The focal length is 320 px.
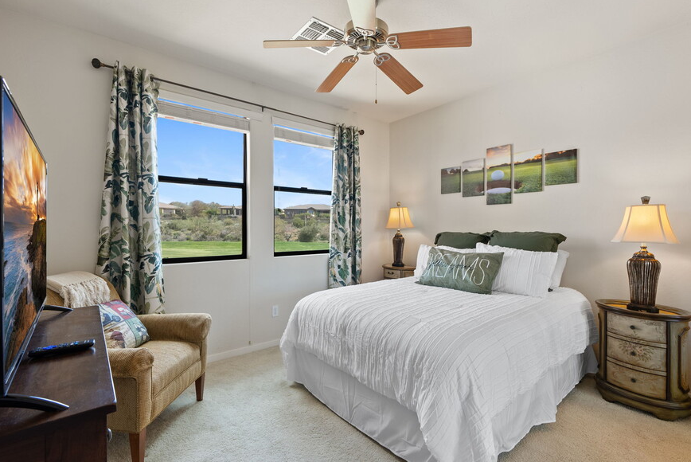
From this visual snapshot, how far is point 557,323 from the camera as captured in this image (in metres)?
2.05

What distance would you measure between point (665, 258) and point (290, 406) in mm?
2922

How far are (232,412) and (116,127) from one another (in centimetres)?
228

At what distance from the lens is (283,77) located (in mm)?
3127

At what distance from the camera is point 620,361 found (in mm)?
2208

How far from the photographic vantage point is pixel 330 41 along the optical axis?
1976 mm

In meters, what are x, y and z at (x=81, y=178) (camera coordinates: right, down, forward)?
(-1.98, -0.39, 2.40)

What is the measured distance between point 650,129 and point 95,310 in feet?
12.5

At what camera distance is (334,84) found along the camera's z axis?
2392mm

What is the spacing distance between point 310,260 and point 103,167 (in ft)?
6.87

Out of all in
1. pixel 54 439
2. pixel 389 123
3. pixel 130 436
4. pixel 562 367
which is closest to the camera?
pixel 54 439

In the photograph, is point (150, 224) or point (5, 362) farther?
point (150, 224)

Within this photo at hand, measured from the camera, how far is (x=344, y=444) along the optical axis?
1.82 m

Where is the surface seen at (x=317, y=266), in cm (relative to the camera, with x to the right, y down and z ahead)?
(-33, 42, 377)

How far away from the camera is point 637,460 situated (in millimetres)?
1688

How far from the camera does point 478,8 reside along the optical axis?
2115 mm

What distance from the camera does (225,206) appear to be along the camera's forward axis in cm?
322

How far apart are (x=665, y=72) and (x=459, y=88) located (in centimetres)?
156

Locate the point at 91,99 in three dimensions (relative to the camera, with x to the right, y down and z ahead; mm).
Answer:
(-1934, -999, 2445)

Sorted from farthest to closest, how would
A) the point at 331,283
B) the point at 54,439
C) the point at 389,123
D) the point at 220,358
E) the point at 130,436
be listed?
the point at 389,123 > the point at 331,283 > the point at 220,358 > the point at 130,436 > the point at 54,439

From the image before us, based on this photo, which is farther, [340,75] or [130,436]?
[340,75]

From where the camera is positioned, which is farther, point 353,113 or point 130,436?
point 353,113

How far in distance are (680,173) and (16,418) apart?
3.59 metres
